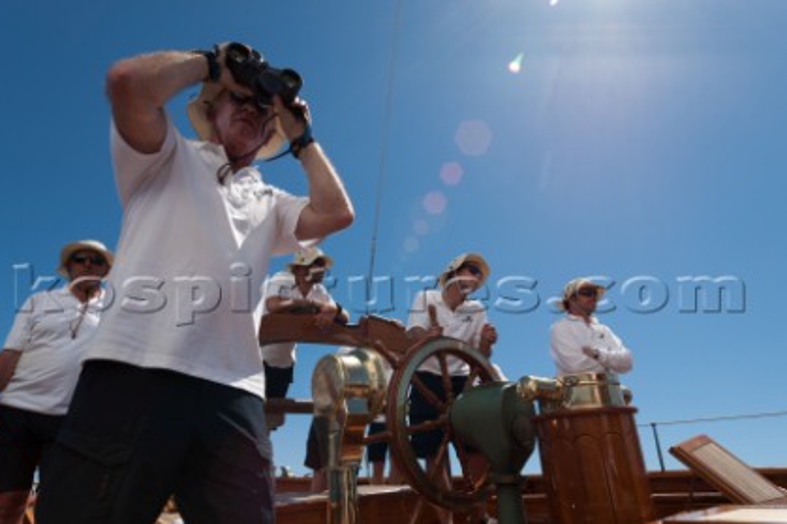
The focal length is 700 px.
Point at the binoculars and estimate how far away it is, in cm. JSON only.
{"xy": [262, 76], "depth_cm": 174.0}
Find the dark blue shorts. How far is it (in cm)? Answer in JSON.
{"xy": [151, 468], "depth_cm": 144.7}
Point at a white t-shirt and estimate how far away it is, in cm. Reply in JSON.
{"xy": [192, 262], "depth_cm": 165.9}
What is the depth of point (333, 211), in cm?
200.6
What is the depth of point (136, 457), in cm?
143.6
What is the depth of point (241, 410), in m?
1.624
